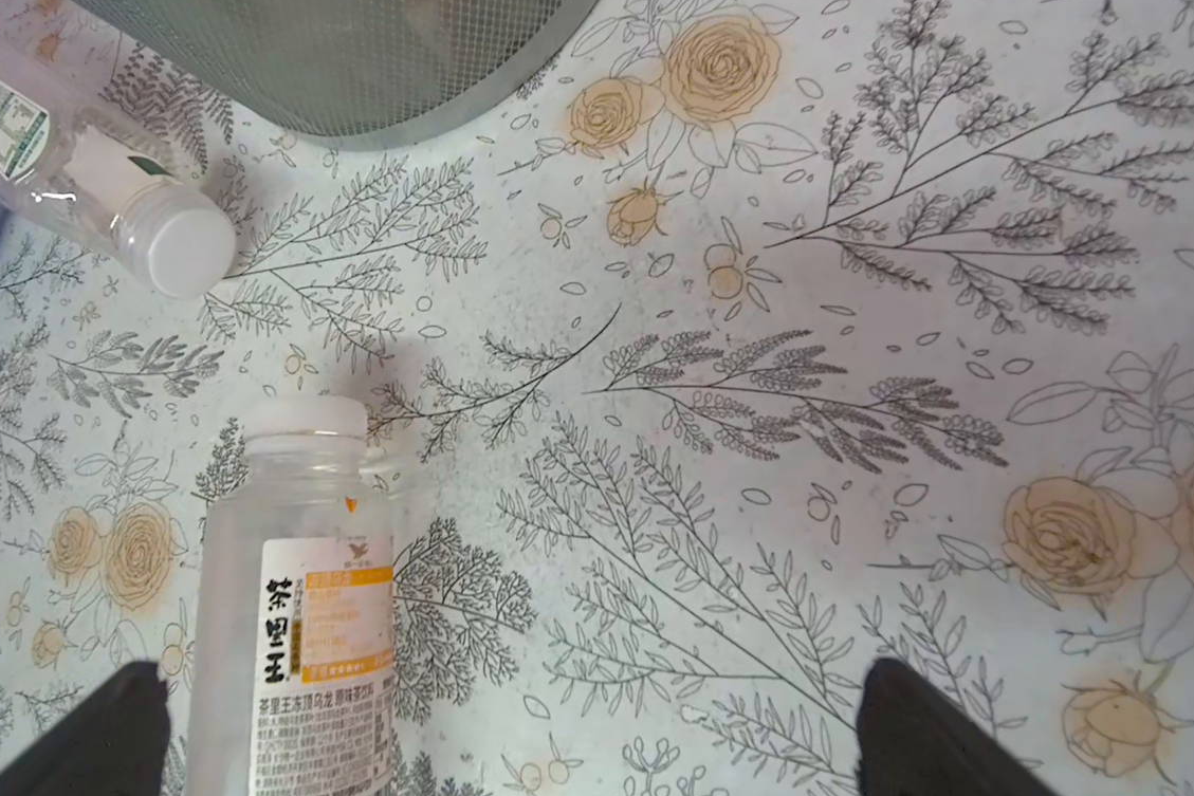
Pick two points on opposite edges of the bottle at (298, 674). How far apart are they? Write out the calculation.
True size ≈ 5.5 cm
Edges: (195, 671), (394, 677)
Apparent size = sqrt((394 - 195)^2 + (677 - 671)^2) = 199 px
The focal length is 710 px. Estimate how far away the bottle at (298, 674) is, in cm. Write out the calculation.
Distance from the camera = focal length * true size / apparent size = 710 * 5.5 / 199 = 19.6 cm
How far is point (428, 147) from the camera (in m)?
0.29
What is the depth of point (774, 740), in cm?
19.0
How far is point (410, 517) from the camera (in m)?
0.25
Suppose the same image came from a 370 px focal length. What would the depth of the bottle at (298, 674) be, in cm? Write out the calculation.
Distance from the camera = focal length * true size / apparent size = 370 * 5.5 / 199 = 10.2 cm
